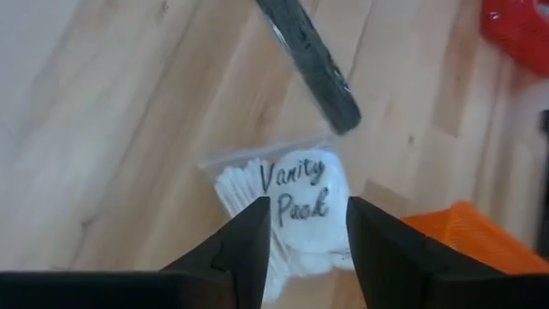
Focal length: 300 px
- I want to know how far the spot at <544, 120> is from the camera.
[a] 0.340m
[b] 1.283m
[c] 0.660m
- a
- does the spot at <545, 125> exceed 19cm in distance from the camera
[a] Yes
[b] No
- a
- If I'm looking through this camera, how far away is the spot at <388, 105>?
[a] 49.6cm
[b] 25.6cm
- b
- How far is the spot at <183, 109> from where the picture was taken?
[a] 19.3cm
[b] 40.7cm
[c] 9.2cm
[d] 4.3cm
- a
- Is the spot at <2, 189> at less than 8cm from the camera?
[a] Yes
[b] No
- b
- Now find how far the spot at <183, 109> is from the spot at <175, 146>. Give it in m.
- 0.024m
